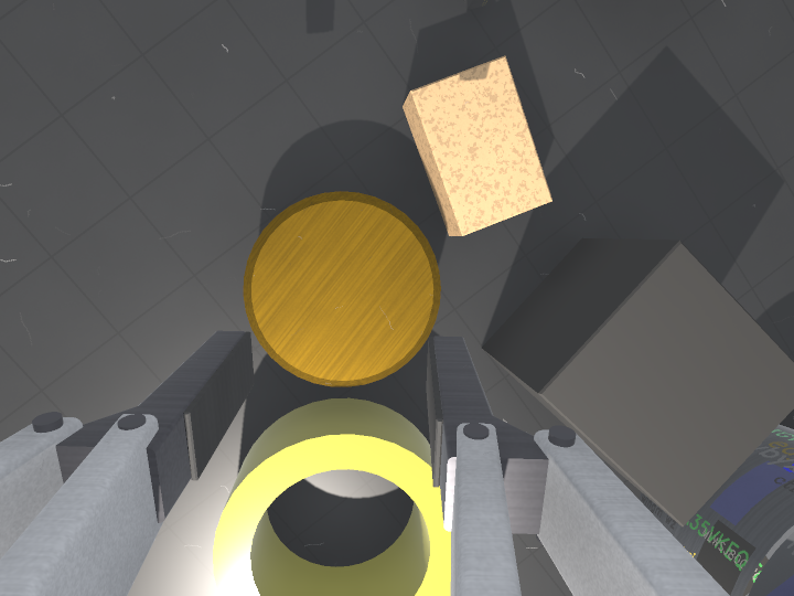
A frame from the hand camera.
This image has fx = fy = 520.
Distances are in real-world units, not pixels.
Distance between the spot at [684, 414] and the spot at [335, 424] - 139 millimetres
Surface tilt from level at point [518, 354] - 90°
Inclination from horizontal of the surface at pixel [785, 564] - 0°
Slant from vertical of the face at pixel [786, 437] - 2°
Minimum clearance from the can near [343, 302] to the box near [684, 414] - 34 millimetres
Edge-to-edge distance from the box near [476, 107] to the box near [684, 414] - 32 millimetres
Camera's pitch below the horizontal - 81°
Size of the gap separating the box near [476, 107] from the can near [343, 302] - 15 millimetres
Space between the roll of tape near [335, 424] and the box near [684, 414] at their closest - 52 millimetres
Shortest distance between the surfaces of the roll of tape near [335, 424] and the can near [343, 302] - 15 millimetres
